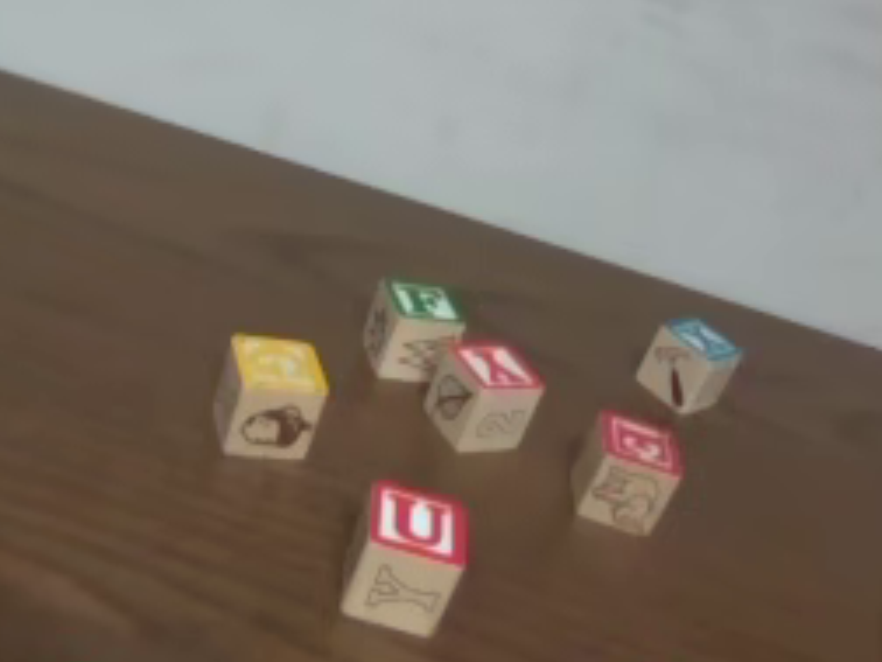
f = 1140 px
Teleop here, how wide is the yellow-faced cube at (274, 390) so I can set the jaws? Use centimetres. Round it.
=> Close to 4cm.
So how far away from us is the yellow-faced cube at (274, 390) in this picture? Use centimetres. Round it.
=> Looks like 39cm.
